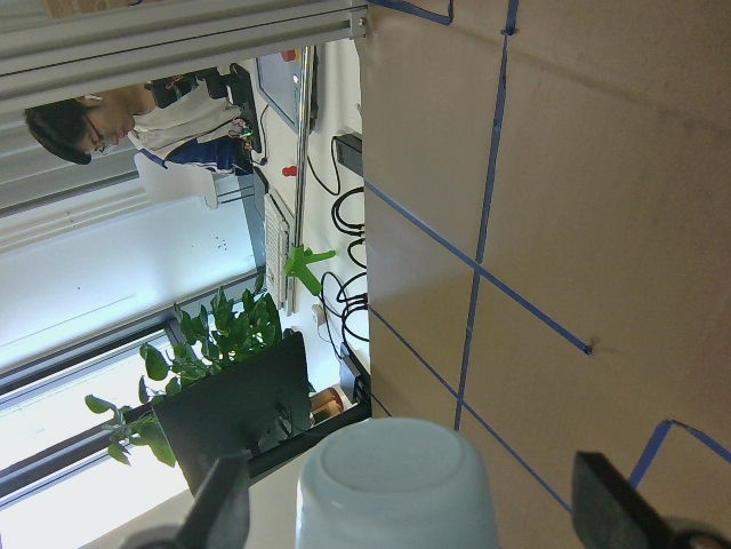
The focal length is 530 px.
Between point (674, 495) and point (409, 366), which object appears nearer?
point (674, 495)

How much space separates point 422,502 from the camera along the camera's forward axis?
0.493ft

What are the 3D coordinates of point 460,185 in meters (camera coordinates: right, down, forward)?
(0.101, -0.096, 0.575)

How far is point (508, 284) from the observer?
57.0 cm

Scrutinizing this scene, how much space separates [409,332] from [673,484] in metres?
0.412

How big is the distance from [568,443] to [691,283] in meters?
0.267

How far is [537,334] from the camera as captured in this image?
0.560 metres

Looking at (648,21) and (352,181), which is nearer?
(648,21)

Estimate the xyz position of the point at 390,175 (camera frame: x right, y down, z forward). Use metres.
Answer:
(0.029, -0.129, 0.692)

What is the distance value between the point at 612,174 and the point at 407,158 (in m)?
0.279

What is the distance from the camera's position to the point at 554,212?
0.476 metres

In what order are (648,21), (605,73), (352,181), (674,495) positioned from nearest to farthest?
(648,21)
(605,73)
(674,495)
(352,181)

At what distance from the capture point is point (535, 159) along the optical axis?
18.60 inches

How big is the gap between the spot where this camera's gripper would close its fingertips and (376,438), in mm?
19

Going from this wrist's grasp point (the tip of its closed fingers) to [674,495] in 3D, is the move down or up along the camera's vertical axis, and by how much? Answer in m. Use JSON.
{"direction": "down", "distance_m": 0.144}

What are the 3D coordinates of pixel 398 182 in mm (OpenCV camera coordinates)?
(39, -118, 683)

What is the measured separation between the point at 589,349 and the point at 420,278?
26.8 cm

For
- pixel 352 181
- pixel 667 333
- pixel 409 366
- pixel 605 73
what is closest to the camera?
pixel 605 73

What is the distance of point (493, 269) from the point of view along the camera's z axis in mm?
582

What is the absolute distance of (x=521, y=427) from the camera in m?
0.652

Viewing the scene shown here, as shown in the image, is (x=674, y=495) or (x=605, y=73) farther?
(x=674, y=495)

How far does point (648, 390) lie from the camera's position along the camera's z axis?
462 millimetres

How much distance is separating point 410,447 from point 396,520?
27 millimetres

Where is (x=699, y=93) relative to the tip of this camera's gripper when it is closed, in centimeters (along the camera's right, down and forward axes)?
(19.9, -17.3, 17.6)

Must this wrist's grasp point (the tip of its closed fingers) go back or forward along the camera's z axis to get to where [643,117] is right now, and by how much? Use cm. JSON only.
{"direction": "forward", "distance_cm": 21.3}

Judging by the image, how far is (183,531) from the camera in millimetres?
111

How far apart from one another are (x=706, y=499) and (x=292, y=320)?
1.286m
